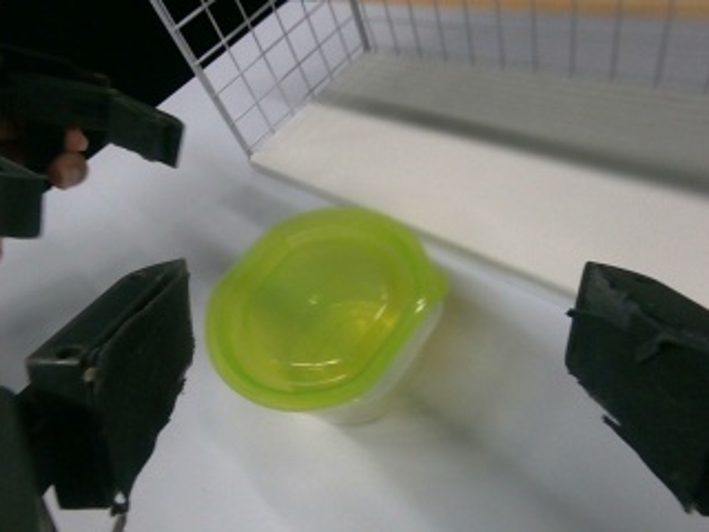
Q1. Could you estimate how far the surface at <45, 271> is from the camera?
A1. 40.1 cm

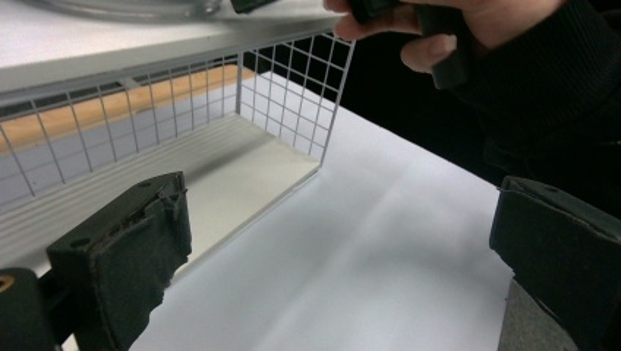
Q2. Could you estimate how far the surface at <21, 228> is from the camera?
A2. 26.3 cm

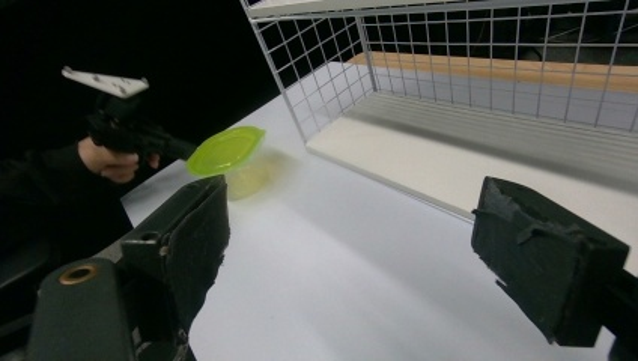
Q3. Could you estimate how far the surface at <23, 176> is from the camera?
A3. 41.9 cm

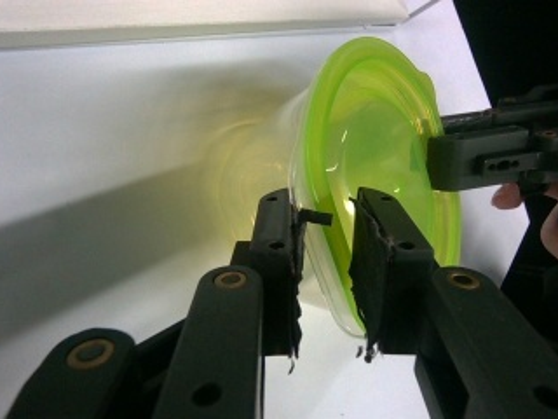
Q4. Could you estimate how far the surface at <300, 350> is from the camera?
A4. 16.8 cm

